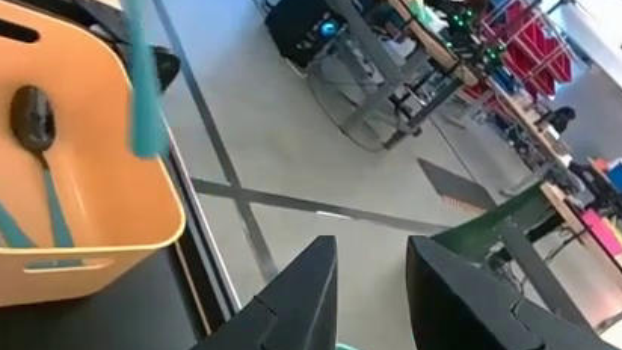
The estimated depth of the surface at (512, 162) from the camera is 234.3 in.
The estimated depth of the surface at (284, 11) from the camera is 139.9 in.
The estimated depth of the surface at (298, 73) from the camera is 136.3 in.
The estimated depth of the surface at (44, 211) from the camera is 13.9 in.
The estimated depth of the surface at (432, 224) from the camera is 130.2 in.
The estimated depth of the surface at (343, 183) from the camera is 109.9 in.
